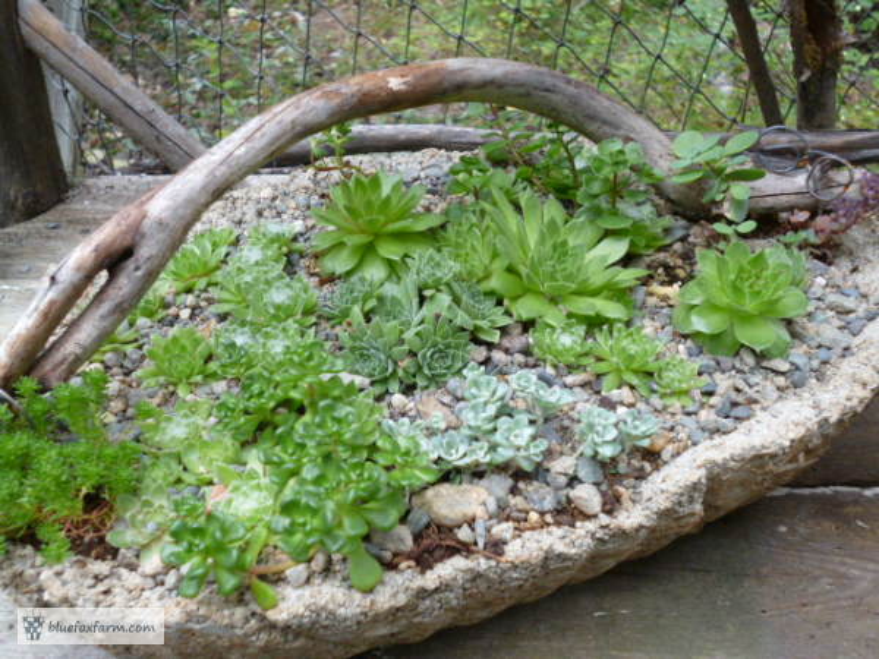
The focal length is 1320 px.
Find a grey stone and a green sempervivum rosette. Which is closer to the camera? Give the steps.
Grey stone: at (451, 503), depth ≈ 78.7 cm
Green sempervivum rosette: at (557, 264), depth ≈ 90.0 cm
Depths: 78.7 < 90.0
Closer to the camera: grey stone
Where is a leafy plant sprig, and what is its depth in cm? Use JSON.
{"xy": [720, 173], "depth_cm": 95.7}
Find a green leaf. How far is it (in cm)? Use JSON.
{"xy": [400, 245], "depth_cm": 93.9}
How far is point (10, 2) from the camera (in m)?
1.017
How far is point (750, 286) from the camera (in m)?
0.876
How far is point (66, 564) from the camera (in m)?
0.760
